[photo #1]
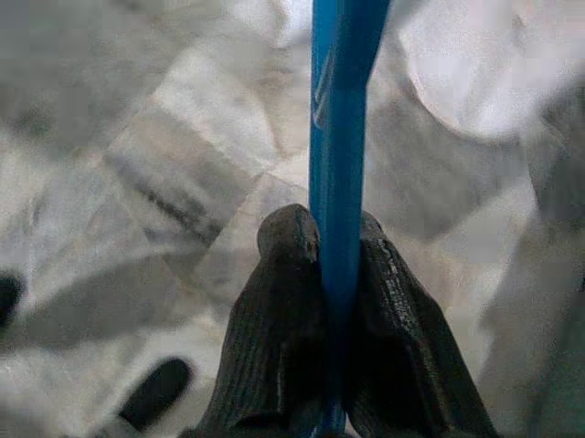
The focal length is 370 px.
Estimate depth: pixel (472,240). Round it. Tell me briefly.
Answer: The camera is separated from pixel (472,240) by 82 centimeters.
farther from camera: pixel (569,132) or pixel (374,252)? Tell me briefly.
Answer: In this photo, of pixel (569,132) and pixel (374,252), the more distant one is pixel (569,132).
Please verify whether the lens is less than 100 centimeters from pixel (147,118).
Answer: yes
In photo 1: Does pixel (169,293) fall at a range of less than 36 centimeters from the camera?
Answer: no
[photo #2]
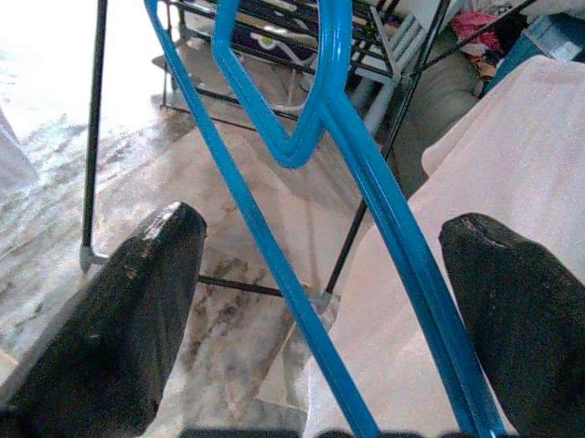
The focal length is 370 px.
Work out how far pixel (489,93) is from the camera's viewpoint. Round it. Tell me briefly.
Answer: Measured from the camera, pixel (489,93) is 37 centimeters away.
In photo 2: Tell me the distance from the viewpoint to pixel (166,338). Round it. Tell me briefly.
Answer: Pixel (166,338) sits 8 centimeters from the camera.
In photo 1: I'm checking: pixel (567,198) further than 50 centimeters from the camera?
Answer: yes
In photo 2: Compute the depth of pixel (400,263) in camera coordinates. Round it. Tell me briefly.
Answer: Relative to the camera, pixel (400,263) sits at a depth of 9 centimeters.
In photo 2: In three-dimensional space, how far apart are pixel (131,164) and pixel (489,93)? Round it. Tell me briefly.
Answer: Pixel (489,93) lies at a distance from pixel (131,164) of about 92 centimeters.
